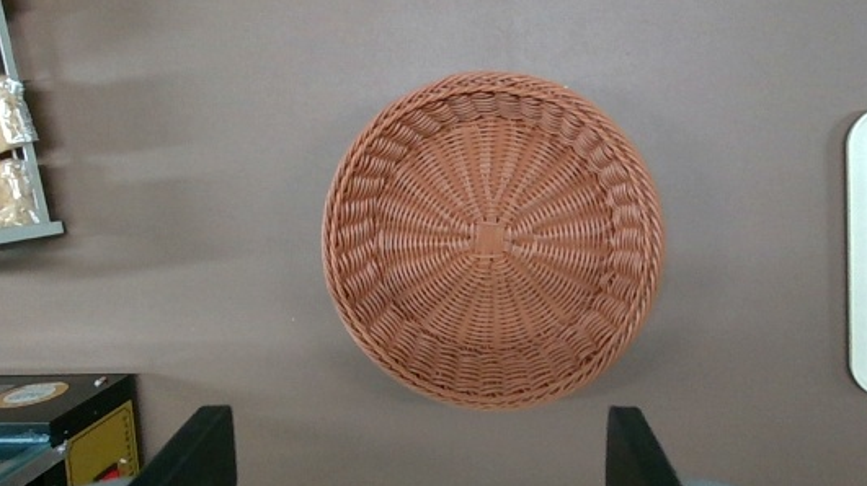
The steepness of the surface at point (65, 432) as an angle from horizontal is 90 degrees.
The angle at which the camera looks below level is 78 degrees.
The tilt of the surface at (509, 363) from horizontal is 47 degrees.
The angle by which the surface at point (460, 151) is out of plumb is 86 degrees.
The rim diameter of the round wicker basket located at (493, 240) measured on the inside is 272 mm.
